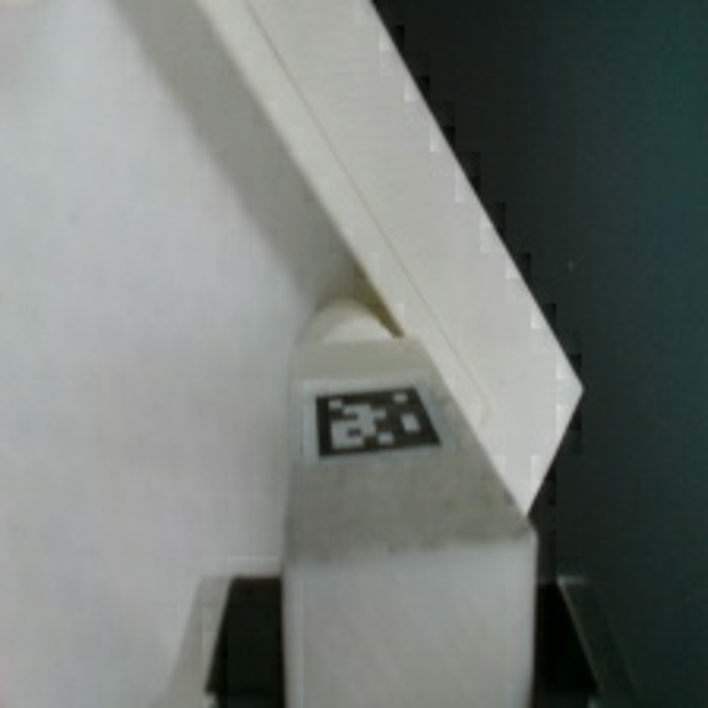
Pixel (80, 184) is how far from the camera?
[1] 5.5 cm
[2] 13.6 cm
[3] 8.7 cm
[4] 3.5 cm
2

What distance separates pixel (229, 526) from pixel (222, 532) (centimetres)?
0.2 cm

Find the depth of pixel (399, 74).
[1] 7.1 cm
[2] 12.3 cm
2

